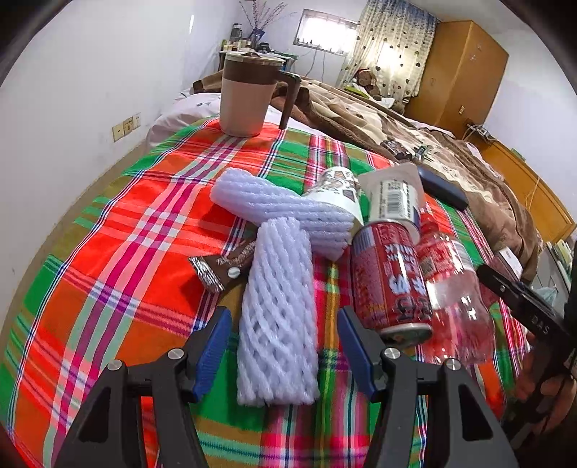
- depth order pixel column 328, row 84 vs pixel column 135, row 136 - farther: pixel column 328, row 84
- distance camera to pixel column 390, row 266: 0.123 meters
- pixel column 150, row 314 observed depth: 0.114 meters
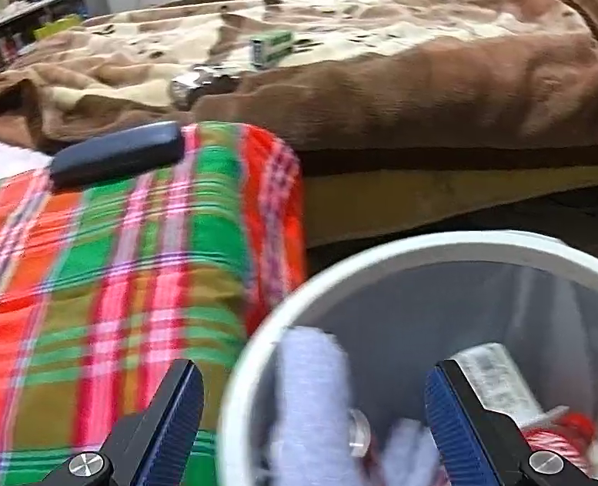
- depth order pixel column 279, row 387 vs pixel column 68, row 116 - farther: pixel column 68, row 116
- distance camera to pixel column 462, row 123: 0.639 meters
- pixel column 141, row 281 observed depth: 0.284 meters
